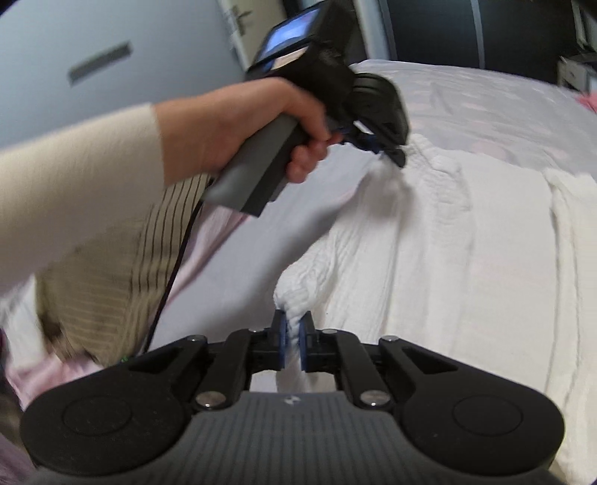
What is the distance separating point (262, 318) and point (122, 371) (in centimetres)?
19.8

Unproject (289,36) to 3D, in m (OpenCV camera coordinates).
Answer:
(-0.004, -0.164, 0.167)

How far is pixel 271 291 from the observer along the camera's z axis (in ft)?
0.910

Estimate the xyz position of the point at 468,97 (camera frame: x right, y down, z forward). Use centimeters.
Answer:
(48.1, -42.9, 58.1)

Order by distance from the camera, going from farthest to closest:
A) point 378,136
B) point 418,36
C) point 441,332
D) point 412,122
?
1. point 418,36
2. point 412,122
3. point 378,136
4. point 441,332

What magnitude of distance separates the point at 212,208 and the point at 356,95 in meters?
0.226

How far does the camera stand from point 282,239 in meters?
0.332

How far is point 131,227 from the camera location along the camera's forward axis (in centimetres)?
30.5

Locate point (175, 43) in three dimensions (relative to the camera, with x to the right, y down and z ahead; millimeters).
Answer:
(-736, -1278, 1251)

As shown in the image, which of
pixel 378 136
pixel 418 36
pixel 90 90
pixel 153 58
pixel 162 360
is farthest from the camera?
pixel 418 36

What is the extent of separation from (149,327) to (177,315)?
4.1 centimetres

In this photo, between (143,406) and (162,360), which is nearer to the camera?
(143,406)

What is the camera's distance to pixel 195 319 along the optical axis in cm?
27.7

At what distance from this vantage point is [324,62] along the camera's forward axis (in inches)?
6.11

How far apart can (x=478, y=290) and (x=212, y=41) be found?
202.3cm

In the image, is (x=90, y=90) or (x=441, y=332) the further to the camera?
(x=90, y=90)

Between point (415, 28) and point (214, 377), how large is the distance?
236.6 cm

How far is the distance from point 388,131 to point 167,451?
24.5 cm

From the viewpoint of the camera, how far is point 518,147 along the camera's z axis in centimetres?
35.9

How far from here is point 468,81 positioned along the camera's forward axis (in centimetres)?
70.7

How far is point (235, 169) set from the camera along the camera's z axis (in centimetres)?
16.9

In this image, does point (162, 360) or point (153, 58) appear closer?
point (162, 360)

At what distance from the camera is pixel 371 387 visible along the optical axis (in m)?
0.062
